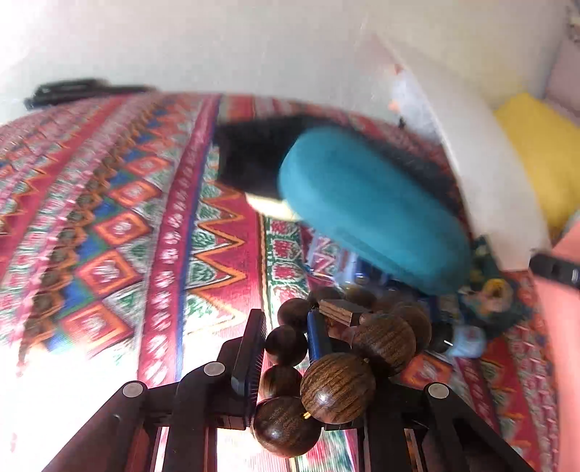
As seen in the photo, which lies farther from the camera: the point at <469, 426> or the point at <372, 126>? the point at <372, 126>
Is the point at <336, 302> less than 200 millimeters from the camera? yes
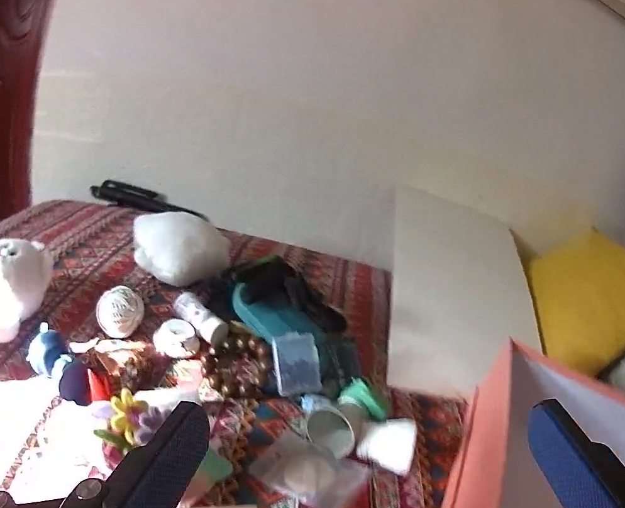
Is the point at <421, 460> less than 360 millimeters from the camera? no
